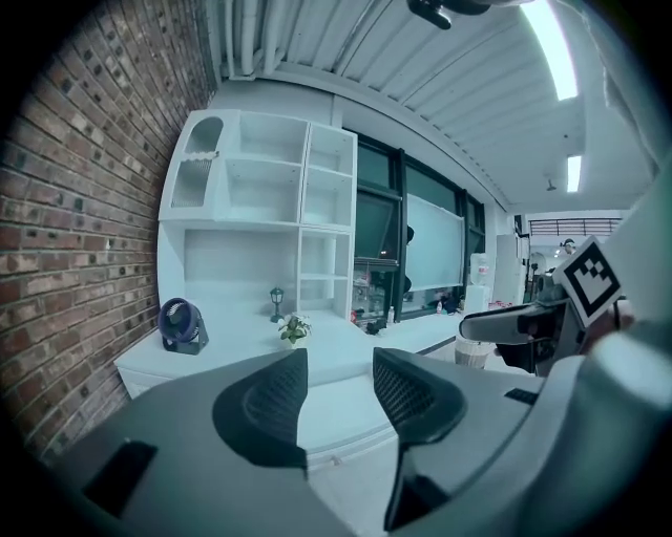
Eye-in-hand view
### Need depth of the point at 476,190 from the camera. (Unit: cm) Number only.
233.0

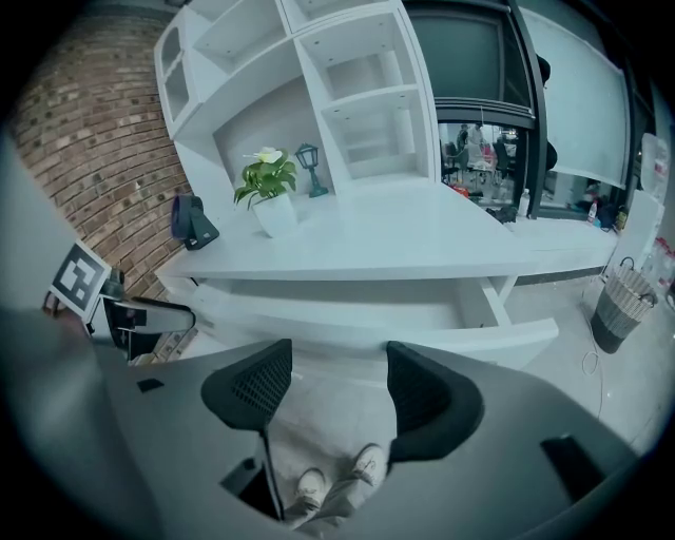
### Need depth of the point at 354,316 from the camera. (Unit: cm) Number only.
25.5

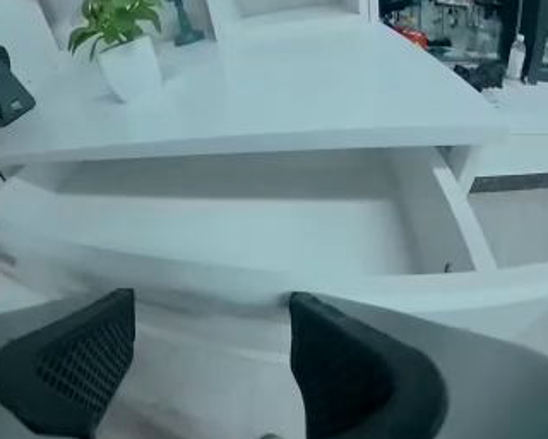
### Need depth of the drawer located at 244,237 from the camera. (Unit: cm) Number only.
27.3

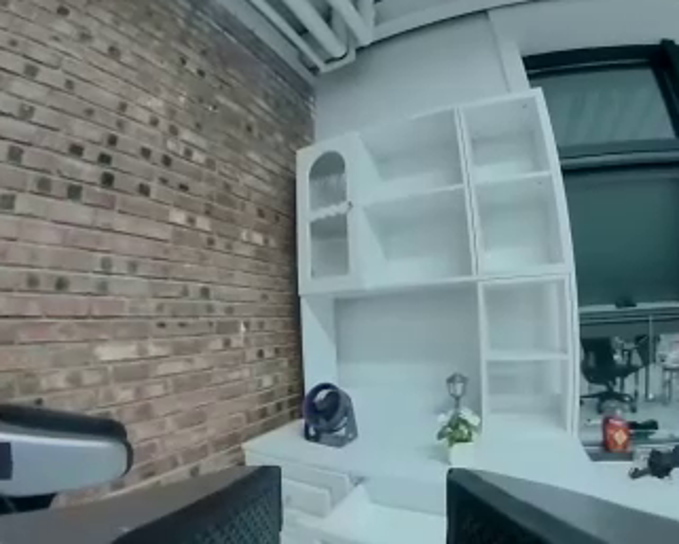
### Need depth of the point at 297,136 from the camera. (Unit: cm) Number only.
167.4

